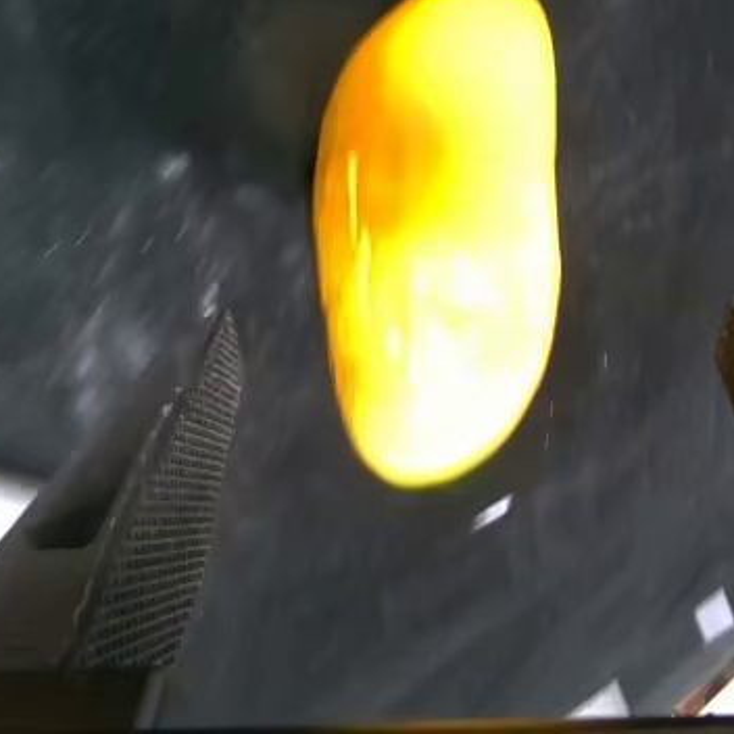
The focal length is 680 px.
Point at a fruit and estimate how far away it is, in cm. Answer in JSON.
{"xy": [438, 234], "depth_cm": 14.3}
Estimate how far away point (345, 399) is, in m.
0.166
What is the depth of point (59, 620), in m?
0.067
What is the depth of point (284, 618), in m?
0.224
